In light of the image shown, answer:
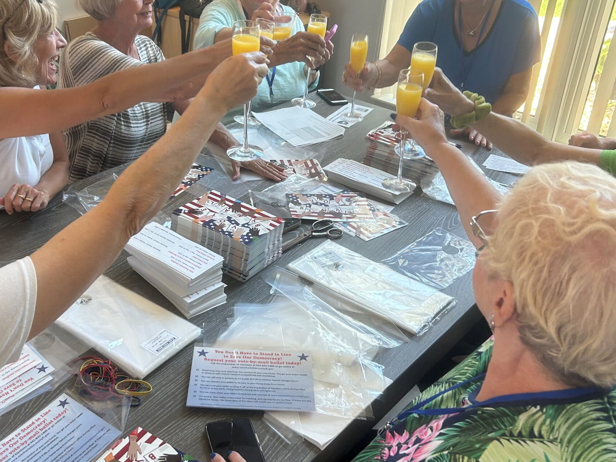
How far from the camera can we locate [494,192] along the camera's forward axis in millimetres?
1611

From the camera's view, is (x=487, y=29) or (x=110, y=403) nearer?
(x=110, y=403)

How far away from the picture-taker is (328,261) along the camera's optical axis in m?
1.69

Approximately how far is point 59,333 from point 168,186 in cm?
48

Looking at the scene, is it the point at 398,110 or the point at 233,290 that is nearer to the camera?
the point at 233,290

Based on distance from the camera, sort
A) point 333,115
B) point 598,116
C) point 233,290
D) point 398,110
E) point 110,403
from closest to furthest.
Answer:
1. point 110,403
2. point 233,290
3. point 398,110
4. point 333,115
5. point 598,116

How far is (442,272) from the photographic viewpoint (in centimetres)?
172

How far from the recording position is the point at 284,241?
5.70ft

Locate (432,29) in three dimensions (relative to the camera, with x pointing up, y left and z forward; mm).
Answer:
(1000, -612, 3002)

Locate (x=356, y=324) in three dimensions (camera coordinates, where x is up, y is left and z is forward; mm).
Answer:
(-224, -115, 1489)

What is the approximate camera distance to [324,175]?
2.13 metres

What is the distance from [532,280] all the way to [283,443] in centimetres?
55

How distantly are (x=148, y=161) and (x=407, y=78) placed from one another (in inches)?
45.6

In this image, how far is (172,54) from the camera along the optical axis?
16.3 ft

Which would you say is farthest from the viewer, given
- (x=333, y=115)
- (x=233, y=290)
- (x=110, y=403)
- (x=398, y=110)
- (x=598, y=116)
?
(x=598, y=116)

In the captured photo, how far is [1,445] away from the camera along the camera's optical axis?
1084 mm

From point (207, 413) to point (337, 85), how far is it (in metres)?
3.71

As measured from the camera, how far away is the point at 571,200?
0.99 meters

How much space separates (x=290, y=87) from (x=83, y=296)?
1761 millimetres

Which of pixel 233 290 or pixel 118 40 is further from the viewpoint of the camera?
pixel 118 40

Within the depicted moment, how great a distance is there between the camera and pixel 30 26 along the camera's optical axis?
1.70 m

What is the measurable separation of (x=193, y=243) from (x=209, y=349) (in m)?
0.32

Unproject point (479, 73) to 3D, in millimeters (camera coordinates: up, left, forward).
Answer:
(767, -822, 2958)
